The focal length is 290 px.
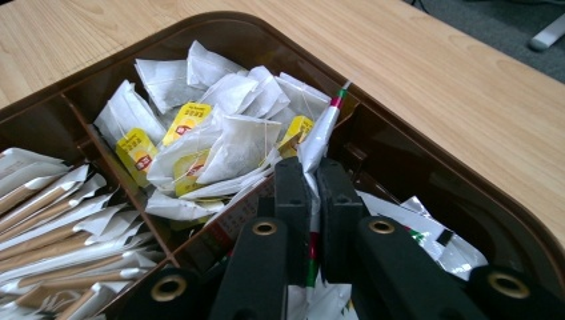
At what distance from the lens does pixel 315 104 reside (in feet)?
0.596

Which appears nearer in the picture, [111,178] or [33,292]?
[33,292]

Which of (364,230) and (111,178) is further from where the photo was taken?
(111,178)

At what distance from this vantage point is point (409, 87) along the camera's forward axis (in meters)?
0.246

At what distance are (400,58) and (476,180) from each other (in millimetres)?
168

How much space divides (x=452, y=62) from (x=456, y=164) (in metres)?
0.169

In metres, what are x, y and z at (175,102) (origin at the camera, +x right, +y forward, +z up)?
(-0.068, 0.185, 0.037)

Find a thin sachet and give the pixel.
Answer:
(317,142)

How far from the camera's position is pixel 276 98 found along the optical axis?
17.6 cm

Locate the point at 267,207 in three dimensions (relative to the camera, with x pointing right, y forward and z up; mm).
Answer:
(-5, 90, -15)

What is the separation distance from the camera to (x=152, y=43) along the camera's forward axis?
19.0cm

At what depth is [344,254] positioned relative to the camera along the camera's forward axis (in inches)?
3.06

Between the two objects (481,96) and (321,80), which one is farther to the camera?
(481,96)

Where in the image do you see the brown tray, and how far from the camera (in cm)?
(428,180), 15.4 cm

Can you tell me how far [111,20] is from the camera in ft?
0.988

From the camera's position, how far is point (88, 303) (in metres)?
0.117

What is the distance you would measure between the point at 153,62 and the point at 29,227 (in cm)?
11.9

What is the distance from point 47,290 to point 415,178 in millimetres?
183

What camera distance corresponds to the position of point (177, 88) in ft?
0.622
